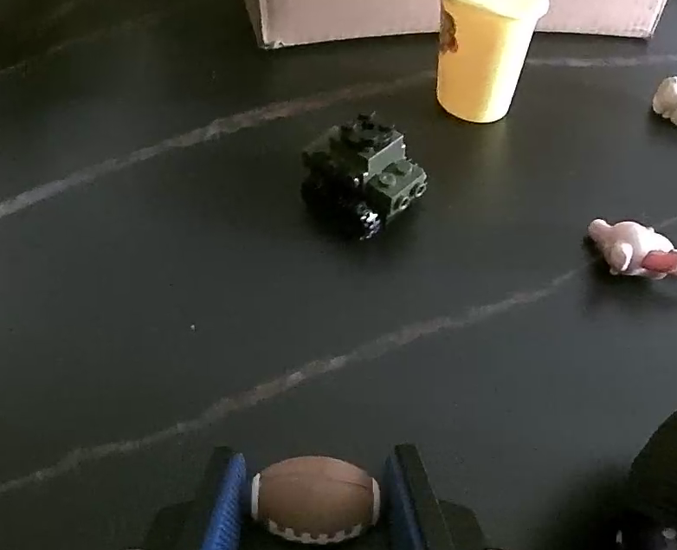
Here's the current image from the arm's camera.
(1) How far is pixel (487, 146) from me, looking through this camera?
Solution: 19.5 cm.
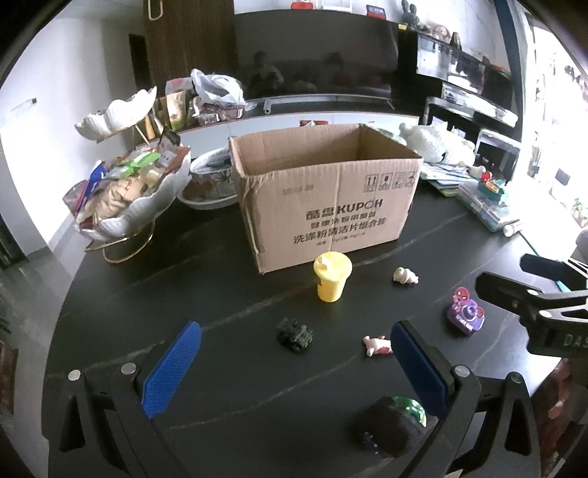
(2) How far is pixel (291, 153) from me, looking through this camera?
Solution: 33.0 cm.
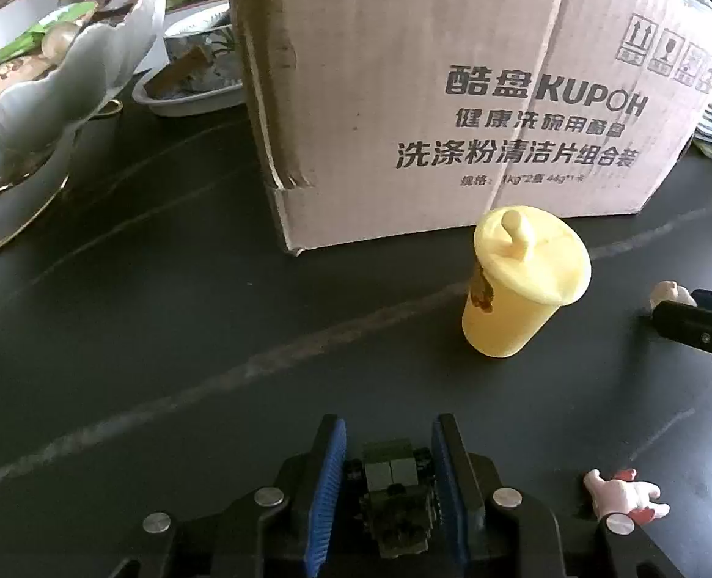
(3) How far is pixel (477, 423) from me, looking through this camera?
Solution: 13.5 cm.
